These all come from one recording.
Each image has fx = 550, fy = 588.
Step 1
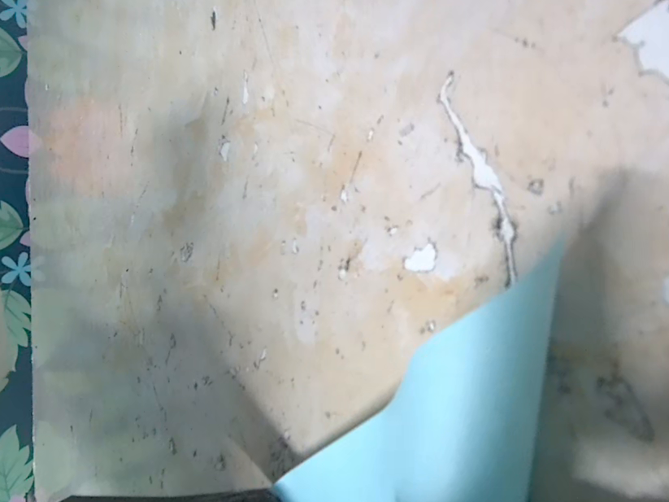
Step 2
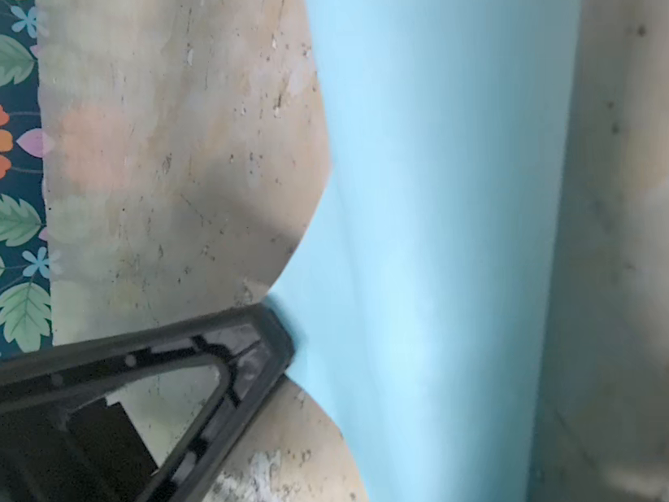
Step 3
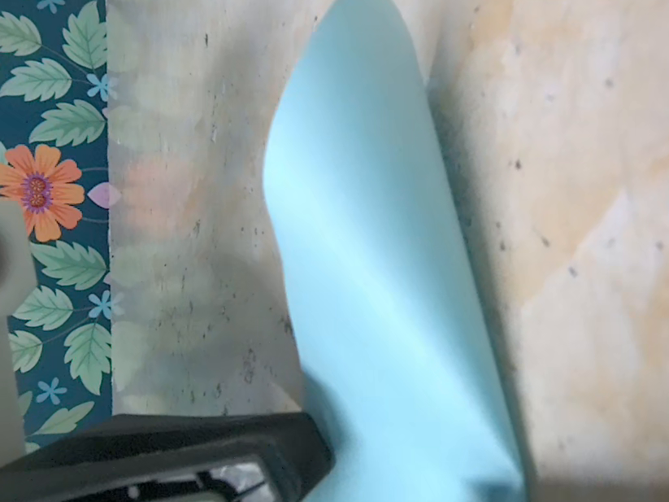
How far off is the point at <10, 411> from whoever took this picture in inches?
I'd estimate 7.3 inches.

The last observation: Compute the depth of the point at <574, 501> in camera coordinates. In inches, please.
Depth: 2.9 inches.

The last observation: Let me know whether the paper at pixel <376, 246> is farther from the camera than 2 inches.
Yes

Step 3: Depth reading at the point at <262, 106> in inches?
Close to 7.7 inches.

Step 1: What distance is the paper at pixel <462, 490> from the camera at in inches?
The camera is 3.6 inches from the paper at pixel <462, 490>.

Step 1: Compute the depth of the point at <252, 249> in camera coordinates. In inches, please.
Maybe 7.4 inches.

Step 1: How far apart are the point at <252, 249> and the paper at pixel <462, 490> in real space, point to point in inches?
I get 4.5 inches.

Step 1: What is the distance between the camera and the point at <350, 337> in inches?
5.5 inches from the camera.

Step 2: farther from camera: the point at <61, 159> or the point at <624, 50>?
The point at <61, 159> is farther.

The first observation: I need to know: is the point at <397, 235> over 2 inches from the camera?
Yes

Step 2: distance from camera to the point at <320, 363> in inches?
Its depth is about 5.2 inches.

